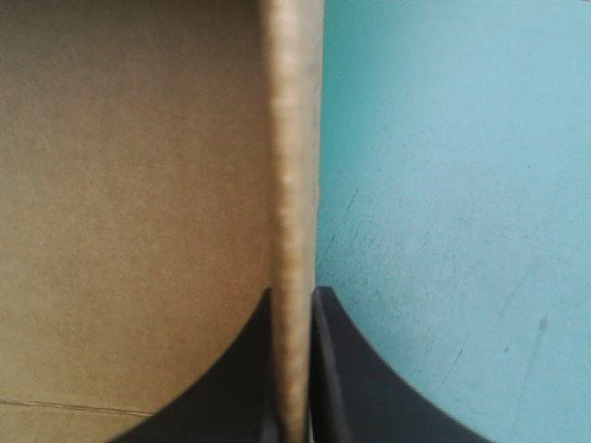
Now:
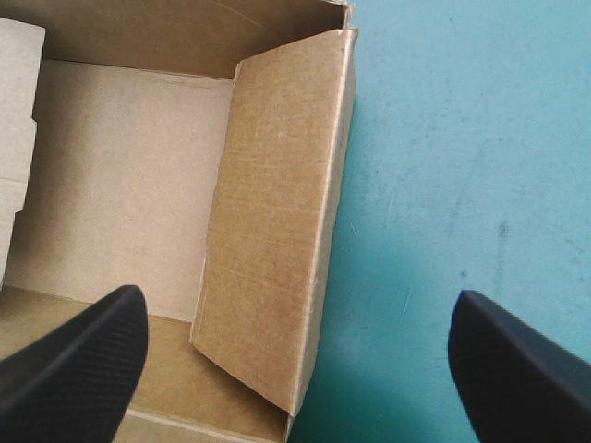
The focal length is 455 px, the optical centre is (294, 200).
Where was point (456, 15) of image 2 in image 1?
[534, 166]
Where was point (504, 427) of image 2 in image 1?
on the gripper
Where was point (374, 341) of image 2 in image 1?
[428, 379]
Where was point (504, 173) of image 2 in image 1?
[552, 280]
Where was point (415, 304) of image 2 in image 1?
[466, 359]
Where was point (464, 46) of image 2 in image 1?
[536, 187]
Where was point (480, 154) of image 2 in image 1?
[536, 263]
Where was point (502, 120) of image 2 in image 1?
[556, 243]
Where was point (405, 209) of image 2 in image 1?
[472, 287]
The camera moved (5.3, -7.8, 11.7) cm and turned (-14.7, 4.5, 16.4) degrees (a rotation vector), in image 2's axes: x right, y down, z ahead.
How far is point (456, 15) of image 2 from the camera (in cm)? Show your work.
Match in image 1: (534, 166)
Lens distortion: small
Without the rotation = (534, 166) rotated by (14.7, -4.5, -16.4) degrees = (469, -17)
Parallax in y = -17 - 15 = -32 px
Pixels from centre = -17 - 200 = -217 px
Depth = (focal length * move down - pixels from centre * move ahead) / parallax = (455 * (-7.8) - (-217) * 11.7) / (-32) = (-3549 - (-2538.9)) / (-32) = -1010.1 / (-32) = 31.6 cm
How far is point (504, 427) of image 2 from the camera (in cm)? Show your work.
Match in image 1: it moves with the camera, so can't triangulate
Depth ~ 9.4 cm
